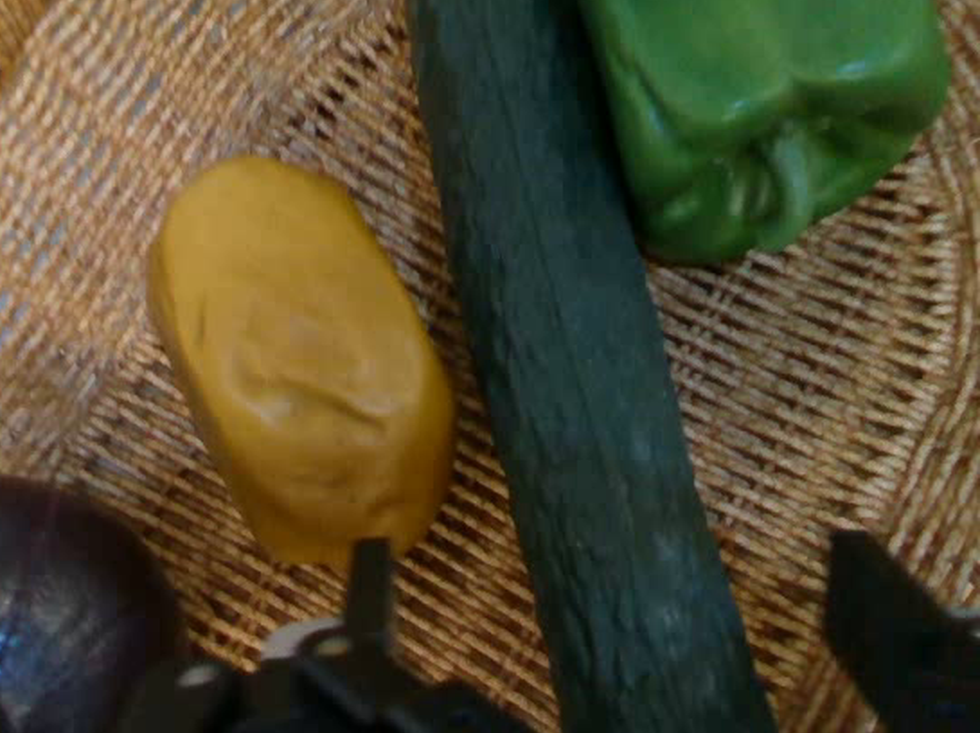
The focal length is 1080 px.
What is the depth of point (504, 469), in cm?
21.2
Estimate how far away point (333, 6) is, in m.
0.276
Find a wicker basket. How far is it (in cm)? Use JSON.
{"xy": [6, 164], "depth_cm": 24.5}
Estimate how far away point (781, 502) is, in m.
0.246
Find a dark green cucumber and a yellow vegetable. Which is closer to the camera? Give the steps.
Dark green cucumber: at (642, 629), depth: about 18.6 cm
Yellow vegetable: at (299, 344), depth: about 20.9 cm
Compare the depths: 18.6 < 20.9
Closer: dark green cucumber
